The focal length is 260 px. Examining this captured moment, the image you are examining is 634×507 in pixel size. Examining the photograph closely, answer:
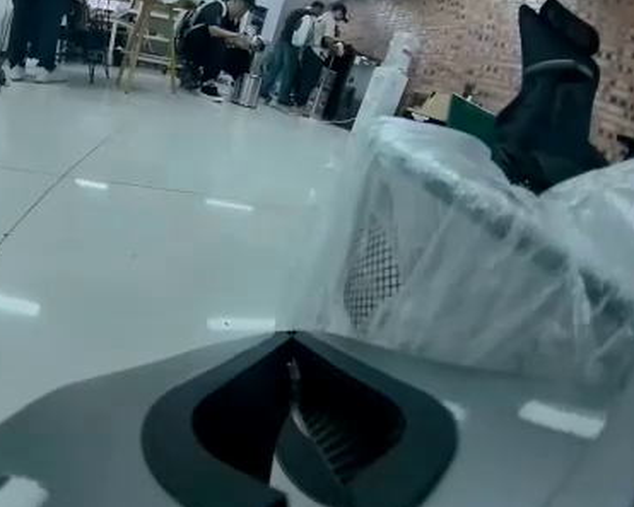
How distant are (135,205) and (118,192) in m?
0.07

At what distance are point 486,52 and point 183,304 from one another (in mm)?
2905

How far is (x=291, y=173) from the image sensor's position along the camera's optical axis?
887 millimetres

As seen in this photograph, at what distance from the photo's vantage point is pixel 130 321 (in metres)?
0.26

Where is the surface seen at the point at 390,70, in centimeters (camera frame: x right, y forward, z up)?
(82.5, 229.4, 191.5)

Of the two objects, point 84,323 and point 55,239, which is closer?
point 84,323

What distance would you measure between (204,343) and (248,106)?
2.37 meters

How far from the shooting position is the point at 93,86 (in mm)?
1170

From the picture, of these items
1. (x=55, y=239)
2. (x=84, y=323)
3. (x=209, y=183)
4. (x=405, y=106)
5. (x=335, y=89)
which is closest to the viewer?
(x=84, y=323)

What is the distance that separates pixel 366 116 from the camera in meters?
2.63

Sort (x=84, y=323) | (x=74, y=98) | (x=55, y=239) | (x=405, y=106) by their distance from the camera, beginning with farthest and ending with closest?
(x=405, y=106), (x=74, y=98), (x=55, y=239), (x=84, y=323)

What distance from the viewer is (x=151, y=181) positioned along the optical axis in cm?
51.0

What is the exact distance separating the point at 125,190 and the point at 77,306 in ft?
1.03

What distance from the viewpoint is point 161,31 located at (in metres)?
3.03

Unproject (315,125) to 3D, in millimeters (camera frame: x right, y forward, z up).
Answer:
(-4, 2399, 1290)

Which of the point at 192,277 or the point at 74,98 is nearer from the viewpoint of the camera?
the point at 192,277

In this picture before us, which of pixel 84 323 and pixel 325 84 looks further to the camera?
pixel 325 84

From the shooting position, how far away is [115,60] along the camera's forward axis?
261.3 cm

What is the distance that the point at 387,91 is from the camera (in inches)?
94.44

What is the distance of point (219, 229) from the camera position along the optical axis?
1.542 feet

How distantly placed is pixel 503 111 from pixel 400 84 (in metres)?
2.12

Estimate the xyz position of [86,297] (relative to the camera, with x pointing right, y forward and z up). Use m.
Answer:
(-0.278, 0.250, -0.065)

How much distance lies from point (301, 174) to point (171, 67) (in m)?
1.65
